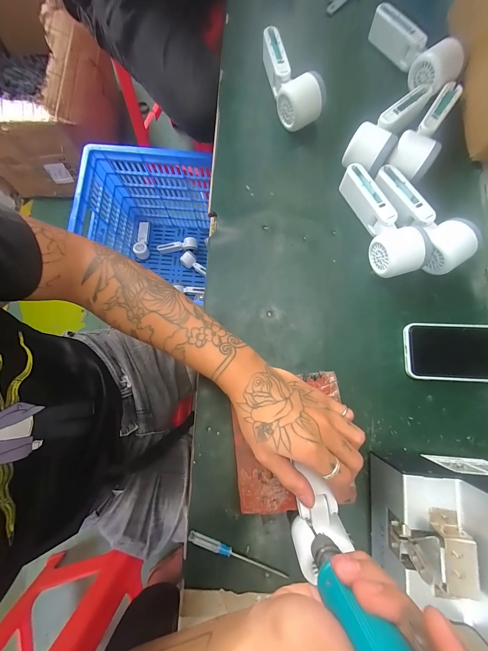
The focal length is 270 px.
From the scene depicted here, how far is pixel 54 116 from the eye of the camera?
898 mm

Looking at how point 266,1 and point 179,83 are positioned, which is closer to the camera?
point 266,1

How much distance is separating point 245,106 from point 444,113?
0.298m

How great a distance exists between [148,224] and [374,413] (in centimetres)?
115.1

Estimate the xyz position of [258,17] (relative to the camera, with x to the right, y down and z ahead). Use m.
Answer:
(0.026, -0.547, 0.477)

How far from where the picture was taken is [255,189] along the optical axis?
0.411m

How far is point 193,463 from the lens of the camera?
0.345 metres

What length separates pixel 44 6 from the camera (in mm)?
954

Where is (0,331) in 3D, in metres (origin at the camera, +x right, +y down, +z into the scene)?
(-0.212, 0.005, 0.233)

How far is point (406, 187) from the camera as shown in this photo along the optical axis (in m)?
0.374

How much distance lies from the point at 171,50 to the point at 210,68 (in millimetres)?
101

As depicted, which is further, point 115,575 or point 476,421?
point 115,575

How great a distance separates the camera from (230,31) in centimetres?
46.1

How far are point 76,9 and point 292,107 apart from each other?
2.278 feet

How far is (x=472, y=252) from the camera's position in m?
0.351

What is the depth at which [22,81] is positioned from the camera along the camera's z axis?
3.579 feet

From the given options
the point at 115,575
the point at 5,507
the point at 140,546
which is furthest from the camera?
the point at 115,575

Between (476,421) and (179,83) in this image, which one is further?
(179,83)

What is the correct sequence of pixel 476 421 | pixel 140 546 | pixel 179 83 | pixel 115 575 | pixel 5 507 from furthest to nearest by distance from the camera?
pixel 115 575 > pixel 179 83 > pixel 140 546 > pixel 476 421 > pixel 5 507

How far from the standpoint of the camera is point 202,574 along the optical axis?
0.321 meters

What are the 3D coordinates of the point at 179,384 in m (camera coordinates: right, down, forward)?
(-0.132, 0.122, 0.550)

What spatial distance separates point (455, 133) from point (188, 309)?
0.474 meters

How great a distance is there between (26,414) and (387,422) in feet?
1.357
